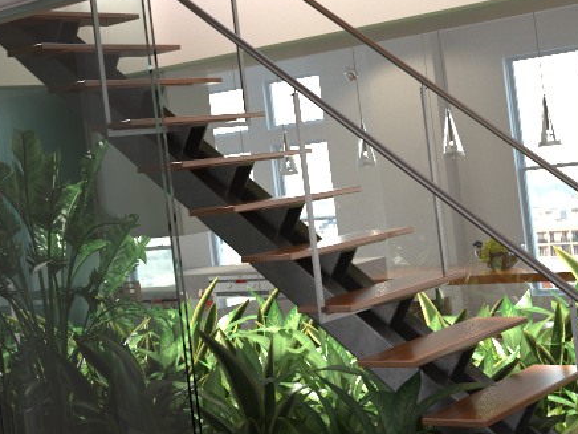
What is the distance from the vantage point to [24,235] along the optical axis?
4.05 m

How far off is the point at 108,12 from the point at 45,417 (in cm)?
143

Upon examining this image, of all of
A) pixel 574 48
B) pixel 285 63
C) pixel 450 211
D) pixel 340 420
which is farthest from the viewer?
pixel 285 63

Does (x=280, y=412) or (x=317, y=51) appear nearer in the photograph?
(x=280, y=412)

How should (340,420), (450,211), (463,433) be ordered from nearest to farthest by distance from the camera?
(463,433) → (340,420) → (450,211)

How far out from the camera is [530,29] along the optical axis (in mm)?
5525

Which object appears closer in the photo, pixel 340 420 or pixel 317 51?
pixel 340 420

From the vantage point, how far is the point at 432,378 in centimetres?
375

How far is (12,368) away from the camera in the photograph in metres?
4.16

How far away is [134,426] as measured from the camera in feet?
12.6

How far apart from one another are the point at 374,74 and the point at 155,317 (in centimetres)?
268

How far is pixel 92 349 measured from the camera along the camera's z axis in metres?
3.91

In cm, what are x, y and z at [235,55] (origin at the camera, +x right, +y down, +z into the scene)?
(-30, -90, 652)

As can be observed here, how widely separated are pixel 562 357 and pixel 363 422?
1.39 m

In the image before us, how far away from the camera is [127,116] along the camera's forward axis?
370cm

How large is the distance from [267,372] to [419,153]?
73.2 inches

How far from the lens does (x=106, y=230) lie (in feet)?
12.5

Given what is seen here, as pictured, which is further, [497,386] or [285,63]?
[285,63]

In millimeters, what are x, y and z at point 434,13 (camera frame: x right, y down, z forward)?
(702, -986, 5741)

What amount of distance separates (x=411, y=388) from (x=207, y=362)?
2051 millimetres

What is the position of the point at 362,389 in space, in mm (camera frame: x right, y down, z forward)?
(311, 737, 5129)

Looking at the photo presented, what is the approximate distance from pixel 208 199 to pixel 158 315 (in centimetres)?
62

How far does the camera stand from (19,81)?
3983 mm
